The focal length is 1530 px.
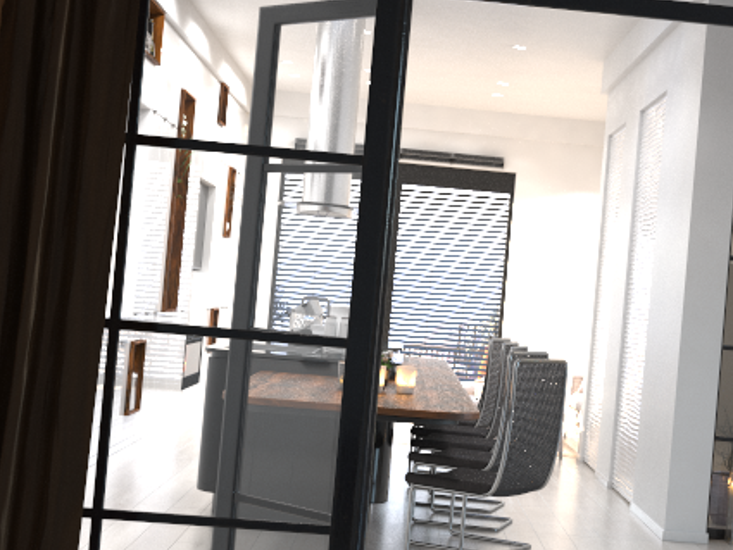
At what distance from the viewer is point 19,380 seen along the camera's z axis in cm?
394

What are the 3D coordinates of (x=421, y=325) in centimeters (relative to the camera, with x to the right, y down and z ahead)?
(62, 56, 1706)

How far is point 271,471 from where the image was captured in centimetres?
431

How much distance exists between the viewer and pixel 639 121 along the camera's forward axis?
10.8 meters

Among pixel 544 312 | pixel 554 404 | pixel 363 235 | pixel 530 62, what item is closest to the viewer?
pixel 363 235

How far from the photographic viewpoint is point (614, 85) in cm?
1219

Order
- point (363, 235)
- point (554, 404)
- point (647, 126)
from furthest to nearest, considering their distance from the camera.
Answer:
1. point (647, 126)
2. point (554, 404)
3. point (363, 235)

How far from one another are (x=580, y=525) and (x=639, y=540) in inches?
20.5

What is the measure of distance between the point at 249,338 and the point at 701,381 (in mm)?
4692

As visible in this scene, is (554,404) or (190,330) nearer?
(190,330)

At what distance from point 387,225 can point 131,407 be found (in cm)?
87

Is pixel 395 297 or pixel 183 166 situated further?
pixel 395 297

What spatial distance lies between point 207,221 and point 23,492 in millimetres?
885

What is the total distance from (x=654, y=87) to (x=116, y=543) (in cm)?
675

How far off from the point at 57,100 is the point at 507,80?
10.7m

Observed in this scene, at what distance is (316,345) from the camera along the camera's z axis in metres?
4.31

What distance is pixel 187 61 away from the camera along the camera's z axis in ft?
14.2

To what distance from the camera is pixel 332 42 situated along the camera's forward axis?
4.32 m

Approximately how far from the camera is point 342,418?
4.30 m

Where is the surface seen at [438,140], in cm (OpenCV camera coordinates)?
(80, -148, 1687)

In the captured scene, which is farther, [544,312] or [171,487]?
[544,312]

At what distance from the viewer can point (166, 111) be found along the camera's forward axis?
4333 millimetres

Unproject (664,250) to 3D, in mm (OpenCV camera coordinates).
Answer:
(1819, -148, 9212)
